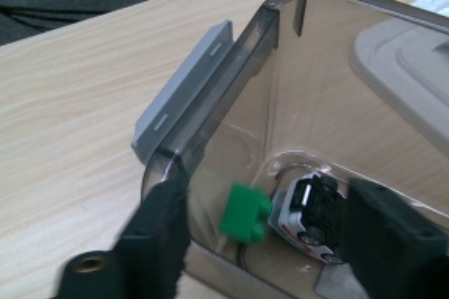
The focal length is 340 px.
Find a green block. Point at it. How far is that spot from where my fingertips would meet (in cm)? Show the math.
Where the fingertips would meet: pixel (266, 210), depth: about 11.4 cm
Green block: pixel (246, 213), depth: about 20.4 cm
Forward = object depth - fingertip depth = 20.4 - 11.4 = 9.0 cm
Right of the fingertips: about -0.4 cm
Down from the fingertips: about 0.8 cm
Distance = sqrt(forward^2 + right^2 + down^2) = sqrt(9.0^2 + (-0.4)^2 + 0.8^2) = 9.0 cm
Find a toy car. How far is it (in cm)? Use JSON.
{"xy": [308, 213], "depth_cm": 20.2}
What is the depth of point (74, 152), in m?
0.280
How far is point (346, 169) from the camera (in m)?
0.276
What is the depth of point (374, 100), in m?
0.309
